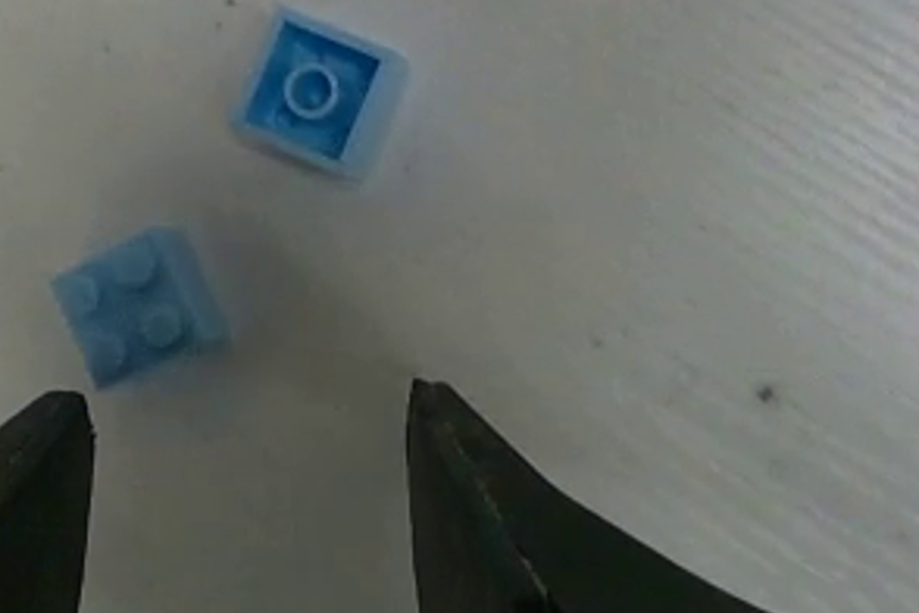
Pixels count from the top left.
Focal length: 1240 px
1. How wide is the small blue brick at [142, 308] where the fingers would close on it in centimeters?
1.8 centimeters.
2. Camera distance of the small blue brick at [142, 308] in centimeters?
15.5 centimeters.
